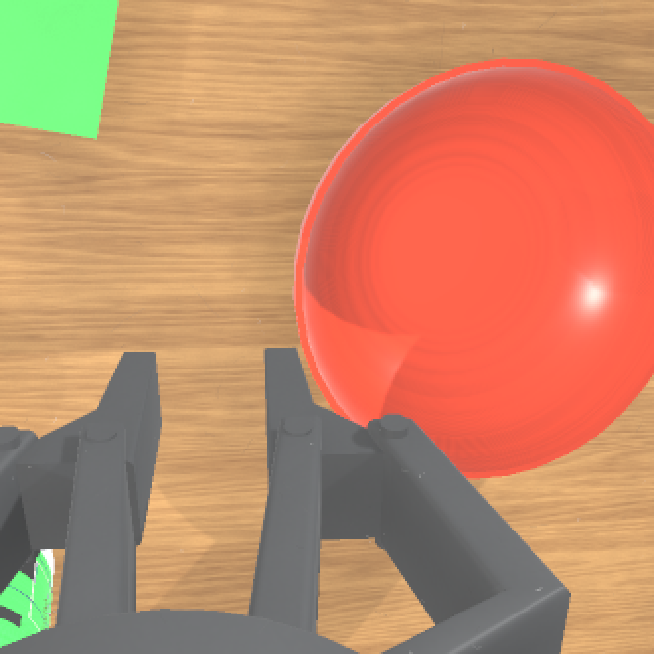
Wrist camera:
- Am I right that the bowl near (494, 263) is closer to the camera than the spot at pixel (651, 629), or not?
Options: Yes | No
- Yes
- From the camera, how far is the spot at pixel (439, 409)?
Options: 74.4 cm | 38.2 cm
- 38.2 cm
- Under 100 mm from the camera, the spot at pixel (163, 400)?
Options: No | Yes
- No
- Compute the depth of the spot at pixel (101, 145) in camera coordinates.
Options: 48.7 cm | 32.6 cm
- 32.6 cm
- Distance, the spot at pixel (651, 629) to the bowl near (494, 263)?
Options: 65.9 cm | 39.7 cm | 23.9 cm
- 23.9 cm
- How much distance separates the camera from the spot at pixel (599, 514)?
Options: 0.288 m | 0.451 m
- 0.451 m
